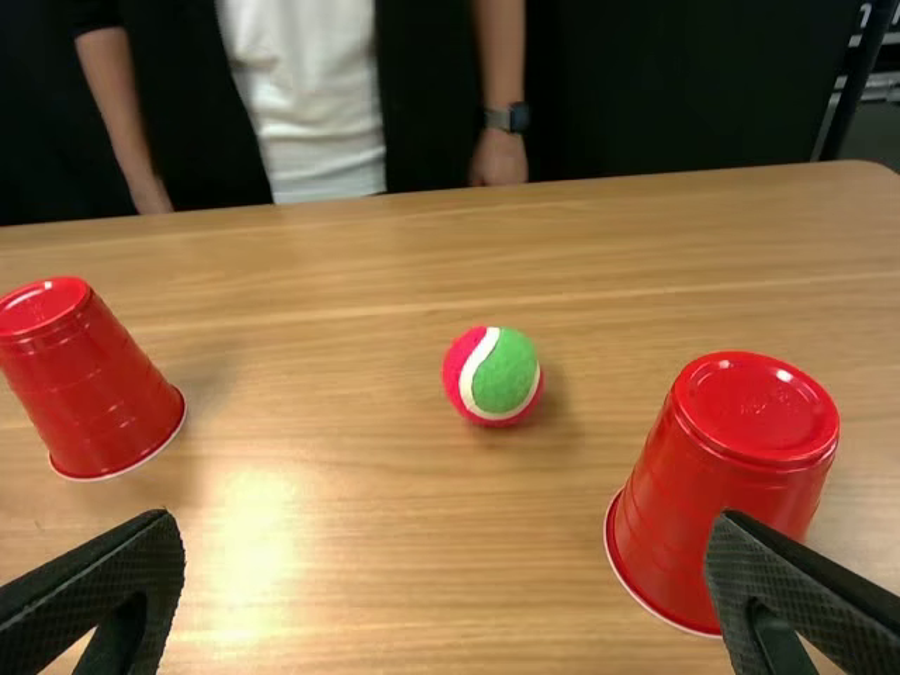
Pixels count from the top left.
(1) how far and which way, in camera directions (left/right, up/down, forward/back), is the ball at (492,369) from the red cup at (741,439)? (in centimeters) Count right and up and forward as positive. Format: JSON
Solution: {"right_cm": -8.5, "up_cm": 2.1, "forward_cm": 12.2}
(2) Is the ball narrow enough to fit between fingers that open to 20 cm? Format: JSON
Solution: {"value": true}
